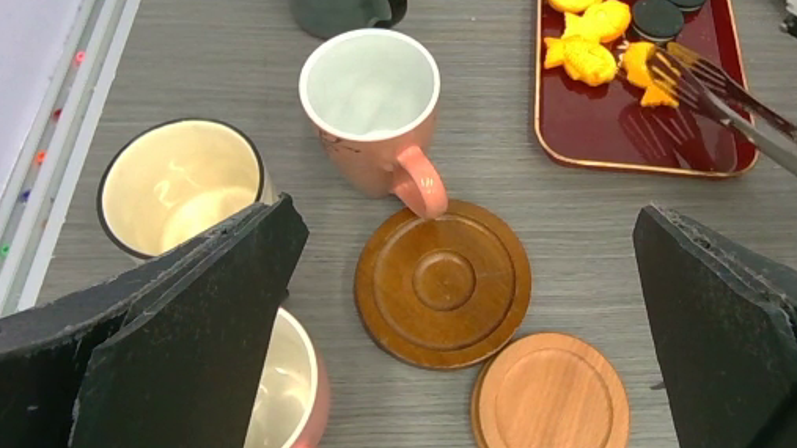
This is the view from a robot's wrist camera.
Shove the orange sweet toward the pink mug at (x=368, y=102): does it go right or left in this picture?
Left

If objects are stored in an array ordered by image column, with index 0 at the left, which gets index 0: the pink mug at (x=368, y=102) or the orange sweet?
The pink mug

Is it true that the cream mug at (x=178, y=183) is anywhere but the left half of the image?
No

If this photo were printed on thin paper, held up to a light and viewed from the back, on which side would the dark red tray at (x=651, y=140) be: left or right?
Left

